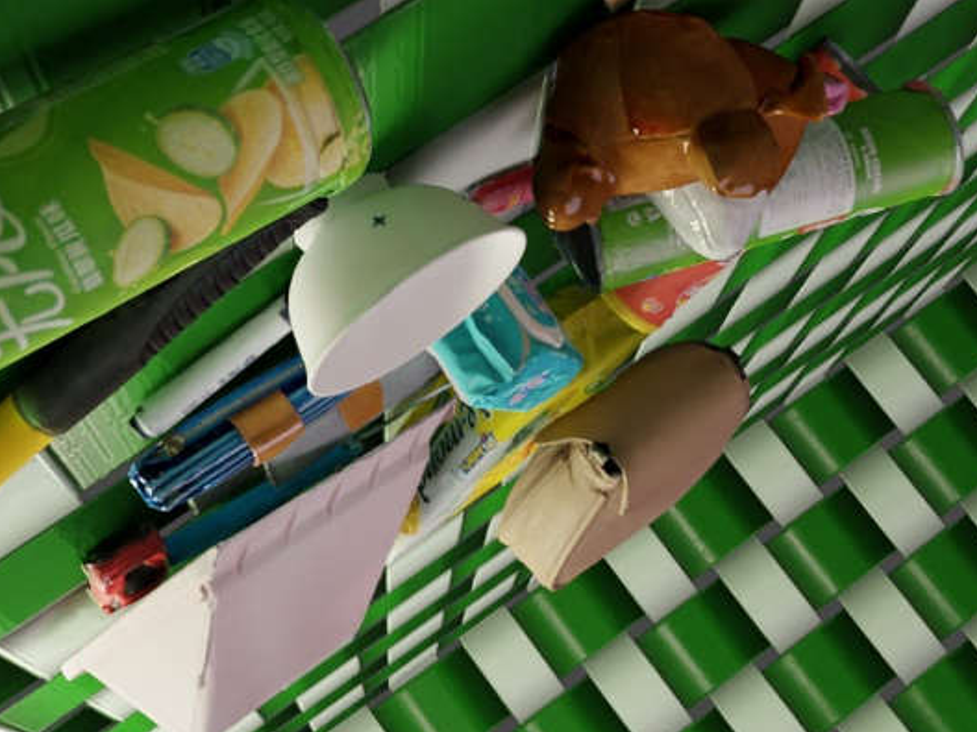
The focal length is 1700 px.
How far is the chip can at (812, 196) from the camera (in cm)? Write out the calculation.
Edge pixels: (561, 248), (958, 128)
Physical span across the view ≈ 24.0 cm
Span in pixels = √((958 − 561)² + (248 − 128)²) = 415 px
Depth = focal length × physical span / span in pixels = 1700 × 24.0 / 415 = 98.3 cm
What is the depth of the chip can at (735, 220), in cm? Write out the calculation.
Edge pixels: (615, 309), (874, 86)
Physical span across the view ≈ 22.1 cm
Span in pixels = √((874 − 615)² + (309 − 86)²) = 342 px
Depth = focal length × physical span / span in pixels = 1700 × 22.1 / 342 = 109.9 cm
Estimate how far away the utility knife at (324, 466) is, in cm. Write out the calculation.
Edge pixels: (166, 558), (476, 415)
Physical span across the view ≈ 21.4 cm
Span in pixels = √((476 − 166)² + (558 − 415)²) = 341 px
Depth = focal length × physical span / span in pixels = 1700 × 21.4 / 341 = 106.7 cm
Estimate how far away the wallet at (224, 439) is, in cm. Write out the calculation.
Edge pixels: (137, 494), (303, 380)
Physical span across the view ≈ 10.4 cm
Span in pixels = √((303 − 137)² + (494 − 380)²) = 201 px
Depth = focal length × physical span / span in pixels = 1700 × 10.4 / 201 = 88.0 cm
